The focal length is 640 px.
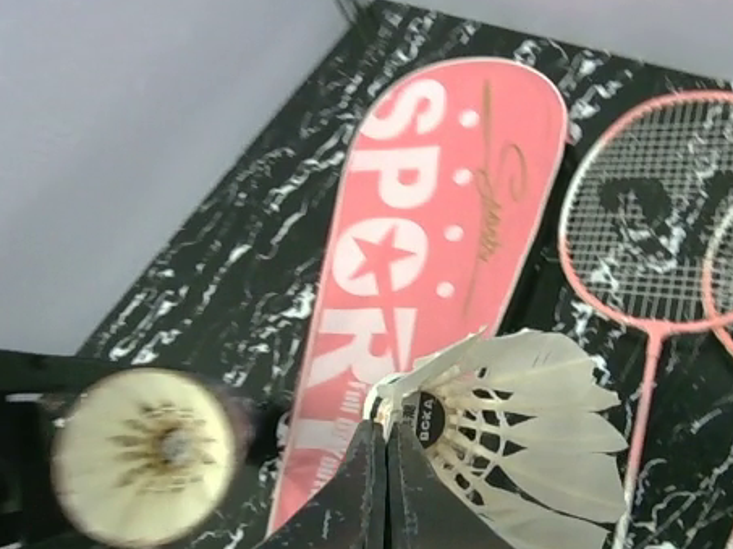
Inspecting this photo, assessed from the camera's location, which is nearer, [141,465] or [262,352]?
[141,465]

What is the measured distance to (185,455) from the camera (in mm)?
249

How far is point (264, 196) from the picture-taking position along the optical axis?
2.366ft

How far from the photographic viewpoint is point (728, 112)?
53.5 centimetres

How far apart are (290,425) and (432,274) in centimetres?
19.0

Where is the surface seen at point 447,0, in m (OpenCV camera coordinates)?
(0.093, -0.313, 0.726)

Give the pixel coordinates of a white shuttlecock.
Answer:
[523, 444]

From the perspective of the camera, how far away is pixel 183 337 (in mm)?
687

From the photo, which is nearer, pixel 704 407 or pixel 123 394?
pixel 123 394

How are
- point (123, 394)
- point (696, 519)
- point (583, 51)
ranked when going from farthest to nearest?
point (583, 51) > point (696, 519) > point (123, 394)

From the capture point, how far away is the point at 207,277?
706 mm

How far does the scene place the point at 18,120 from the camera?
67.2 cm

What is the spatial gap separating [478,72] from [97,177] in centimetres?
45.3

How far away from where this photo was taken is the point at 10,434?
0.310m

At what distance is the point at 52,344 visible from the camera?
0.809 m

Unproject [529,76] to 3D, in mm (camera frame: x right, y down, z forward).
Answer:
(161, -194, 619)

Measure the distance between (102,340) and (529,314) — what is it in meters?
0.484

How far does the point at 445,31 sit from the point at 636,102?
0.787 ft
